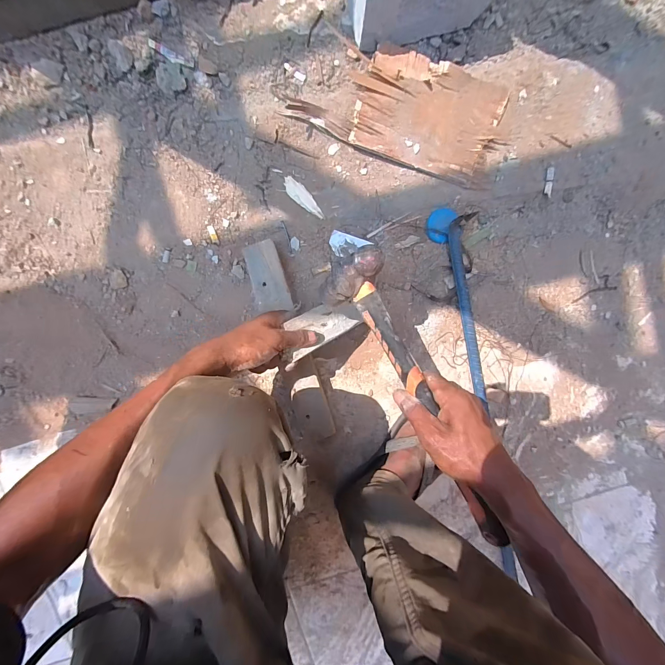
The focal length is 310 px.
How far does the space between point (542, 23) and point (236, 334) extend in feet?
2.13

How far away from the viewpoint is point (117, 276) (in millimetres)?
497

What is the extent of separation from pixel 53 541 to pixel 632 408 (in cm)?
81.3

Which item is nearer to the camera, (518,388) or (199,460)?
(199,460)

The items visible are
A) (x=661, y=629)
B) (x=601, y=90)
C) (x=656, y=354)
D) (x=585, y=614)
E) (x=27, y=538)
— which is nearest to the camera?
(x=27, y=538)

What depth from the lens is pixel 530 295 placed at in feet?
1.71

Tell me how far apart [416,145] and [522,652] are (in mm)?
545

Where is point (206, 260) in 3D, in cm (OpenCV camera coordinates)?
(-20.7, -11.8, 50.3)

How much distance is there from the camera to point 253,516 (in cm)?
24.2

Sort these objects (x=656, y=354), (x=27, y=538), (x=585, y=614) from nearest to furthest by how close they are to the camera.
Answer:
(x=27, y=538) → (x=585, y=614) → (x=656, y=354)

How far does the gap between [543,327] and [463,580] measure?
43.9 cm

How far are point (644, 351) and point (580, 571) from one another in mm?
455

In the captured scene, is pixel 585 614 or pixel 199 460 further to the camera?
pixel 585 614

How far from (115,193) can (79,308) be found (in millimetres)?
193

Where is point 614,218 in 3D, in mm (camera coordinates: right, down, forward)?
(467, -188, 507)

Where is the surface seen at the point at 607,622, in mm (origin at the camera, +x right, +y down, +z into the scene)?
(229, 242, 255)

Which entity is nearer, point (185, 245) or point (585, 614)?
point (585, 614)

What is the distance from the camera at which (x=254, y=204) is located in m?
0.49

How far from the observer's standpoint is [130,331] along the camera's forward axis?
19.91 inches

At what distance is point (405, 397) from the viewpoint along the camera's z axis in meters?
0.34

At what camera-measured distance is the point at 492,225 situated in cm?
50.7

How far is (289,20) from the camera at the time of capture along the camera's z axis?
0.46 metres

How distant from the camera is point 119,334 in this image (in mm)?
505
